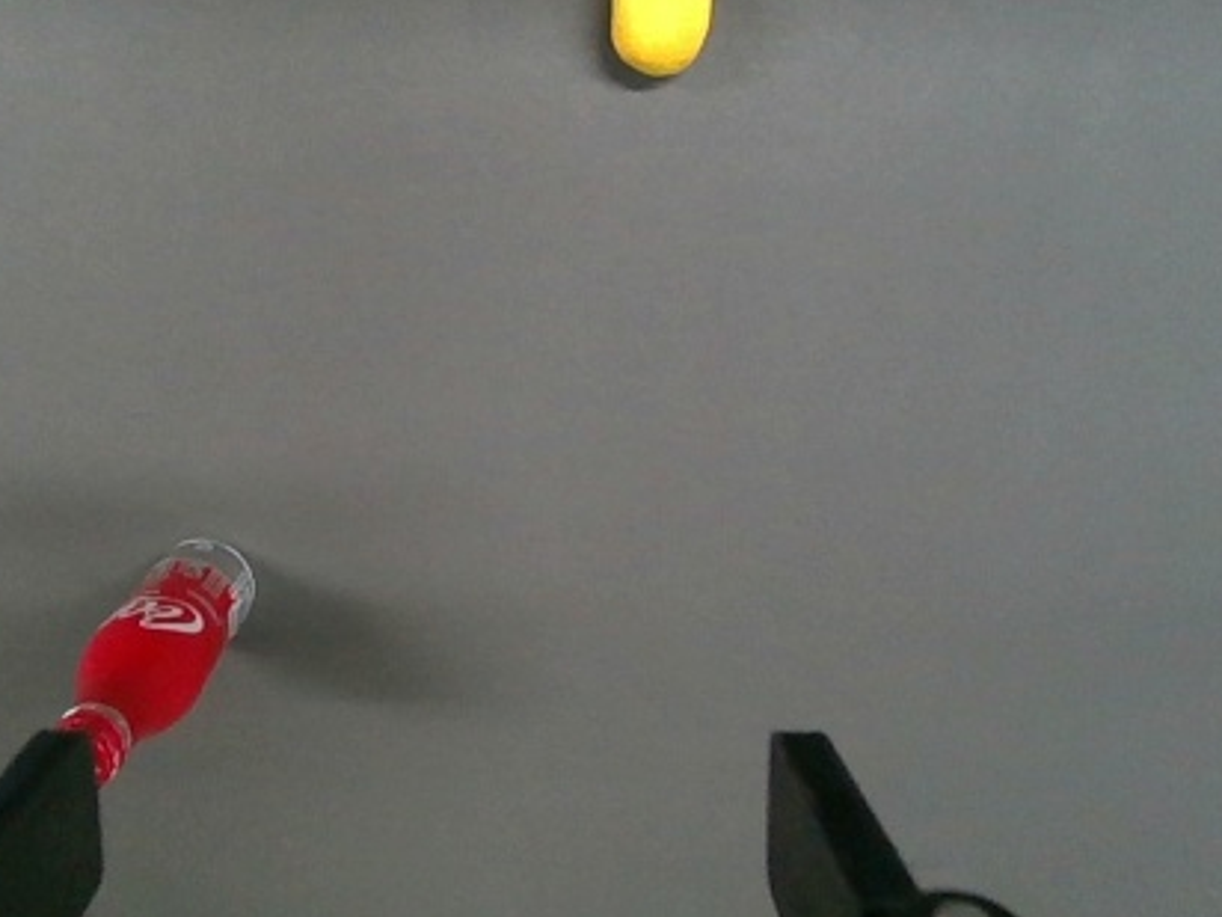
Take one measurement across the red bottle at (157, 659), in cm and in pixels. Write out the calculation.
Actual span ≈ 5.0 cm
Opposite edges: (111, 618), (197, 695)
Span in the image = √((197 - 111)² + (695 - 618)²) = 115 px
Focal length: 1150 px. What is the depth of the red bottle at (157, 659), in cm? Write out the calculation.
Distance from the camera = focal length · actual span / span in the image = 1150 · 5.0 / 115 = 50.0 cm
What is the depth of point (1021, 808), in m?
0.63
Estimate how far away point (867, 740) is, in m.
0.62
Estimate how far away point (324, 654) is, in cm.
61.2
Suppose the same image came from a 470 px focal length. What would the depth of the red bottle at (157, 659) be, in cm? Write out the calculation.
Distance from the camera = focal length · actual span / span in the image = 470 · 5.0 / 115 = 20.4 cm
